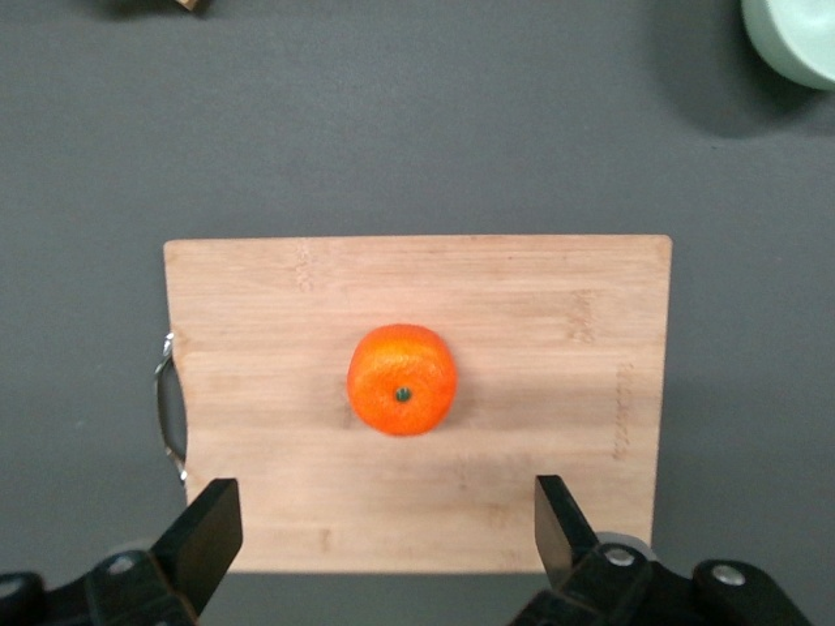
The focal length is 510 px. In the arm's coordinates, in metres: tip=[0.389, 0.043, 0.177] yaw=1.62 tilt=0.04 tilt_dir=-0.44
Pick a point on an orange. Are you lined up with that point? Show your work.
Orange: at (401, 372)
Going straight down, the gripper lands at: (407, 401)
Error right in the image ≈ -0.004 m
Error up in the image ≈ 0.017 m
Image right, in the arm's axes = (cos(yaw), sin(yaw)) = (cos(1.62), sin(1.62)) = (-0.049, 0.999)
Image up, in the arm's axes = (-sin(yaw), cos(yaw)) = (-0.999, -0.049)
Move = error right × image right + error up × image up = -0.004 × (-0.049, 0.999) + 0.017 × (-0.999, -0.049) = (-0.017, -0.005) m
New position = tip + move = (0.389, 0.043) + (-0.017, -0.005) = (0.372, 0.038) m
Length of the move = √((-0.017)² + (-0.005)²) = 0.018 m
Lined up (within 0.02 m)? 0.018 < 0.02, so yes
